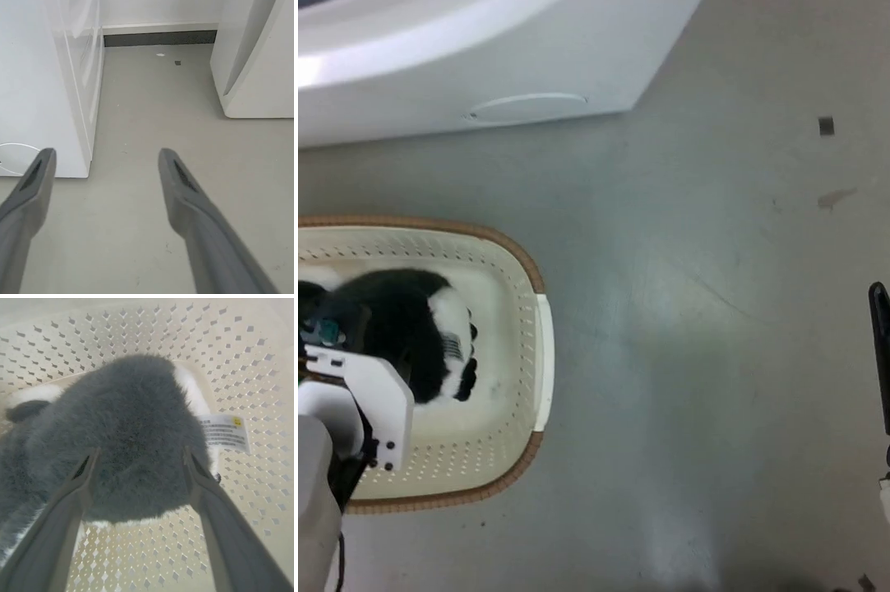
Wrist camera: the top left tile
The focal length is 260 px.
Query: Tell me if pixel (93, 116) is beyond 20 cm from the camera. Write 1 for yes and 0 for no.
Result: 1
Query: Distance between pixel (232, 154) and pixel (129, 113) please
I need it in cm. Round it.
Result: Straight line: 26 cm.
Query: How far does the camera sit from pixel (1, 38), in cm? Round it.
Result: Around 25 cm.
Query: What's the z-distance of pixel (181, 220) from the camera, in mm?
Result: The camera is 92 mm from pixel (181, 220).
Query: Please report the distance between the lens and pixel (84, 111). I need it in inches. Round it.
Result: That's 18 in.
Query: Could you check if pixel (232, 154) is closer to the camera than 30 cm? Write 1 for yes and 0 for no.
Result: 0
